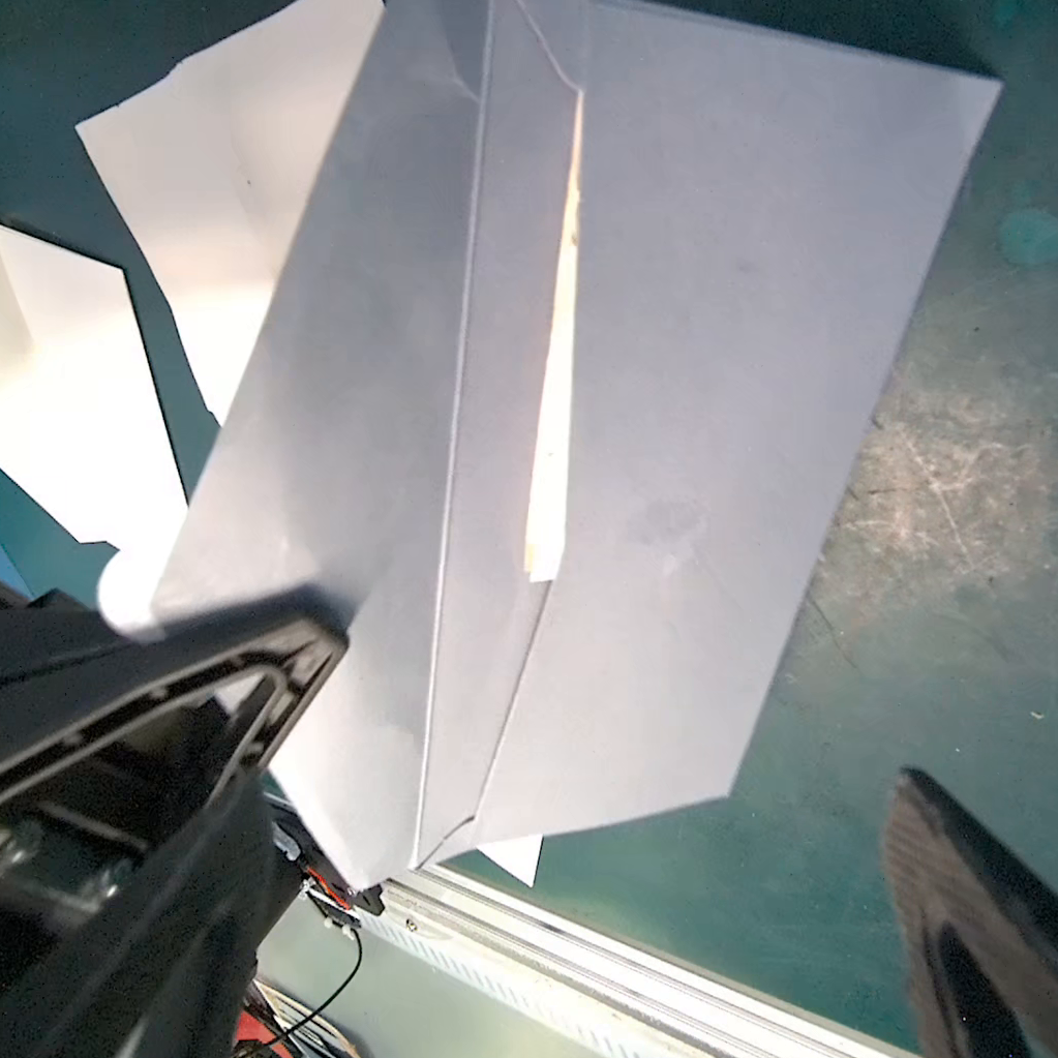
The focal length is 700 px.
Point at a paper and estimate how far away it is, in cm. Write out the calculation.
Position in the image: (55, 402)
Endpoints: (4, 226), (90, 542)
Size in the image = √((90 − 4)² + (542 − 226)²) = 327 px
True size ≈ 21.6 cm
Distance from the camera = focal length × true size / size in the image = 700 × 21.6 / 327 = 46.2 cm
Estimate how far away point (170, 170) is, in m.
0.289
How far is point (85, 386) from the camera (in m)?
0.409
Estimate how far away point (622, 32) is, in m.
0.114
